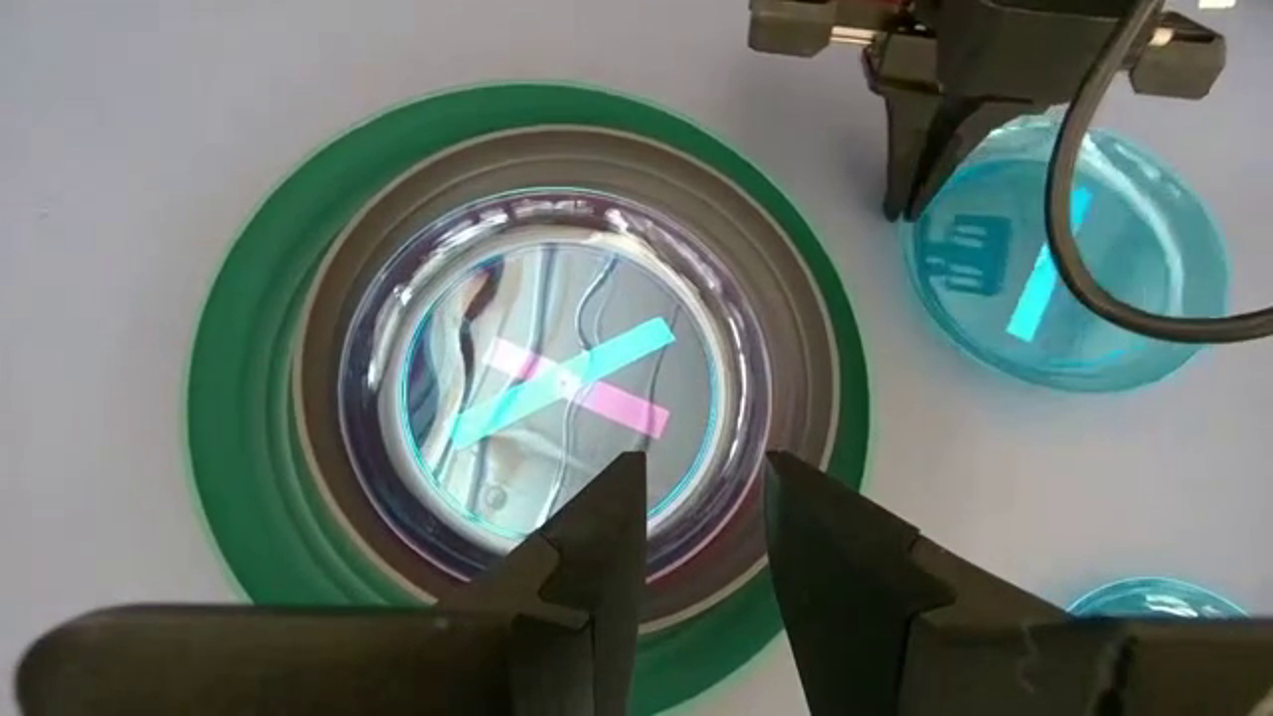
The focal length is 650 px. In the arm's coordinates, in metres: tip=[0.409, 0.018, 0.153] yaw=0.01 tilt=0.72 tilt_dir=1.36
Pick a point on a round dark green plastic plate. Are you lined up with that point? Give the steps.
Round dark green plastic plate: at (299, 563)
Spot straight below the gripper: (595, 545)
Offset right in the image ≈ -0.099 m
Offset up in the image ≈ -0.010 m
Image right, in the arm's axes = (cos(yaw), sin(yaw)) = (cos(0.01), sin(0.01)) = (1.000, 0.010)
Image up, in the arm's axes = (-sin(yaw), cos(yaw)) = (-0.010, 1.000)
Move = offset right × image right + offset up × image up = -0.099 × (1.000, 0.010) + (-0.010) × (-0.010, 1.000) = (-0.099, -0.011) m
New position = tip + move = (0.409, 0.018) + (-0.099, -0.011) = (0.310, 0.007) m
Length of the move = √((-0.099)² + (-0.011)²) = 0.100 m
Lined up (within 0.02 m)? 0.100 ≥ 0.02, so no
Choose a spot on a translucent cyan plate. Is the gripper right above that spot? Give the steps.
Translucent cyan plate: at (997, 299)
Spot straight below the gripper: (595, 545)
Offset right in the image ≈ 0.199 m
Offset up in the image ≈ 0.121 m
Image right, in the arm's axes = (cos(yaw), sin(yaw)) = (cos(0.01), sin(0.01)) = (1.000, 0.010)
Image up, in the arm's axes = (-sin(yaw), cos(yaw)) = (-0.010, 1.000)
Move = offset right × image right + offset up × image up = 0.199 × (1.000, 0.010) + 0.121 × (-0.010, 1.000) = (0.198, 0.123) m
New position = tip + move = (0.409, 0.018) + (0.198, 0.123) = (0.607, 0.141) m
Length of the move = √(0.198² + 0.123²) = 0.233 m
Lined up (within 0.02 m)? 0.233 ≥ 0.02, so no
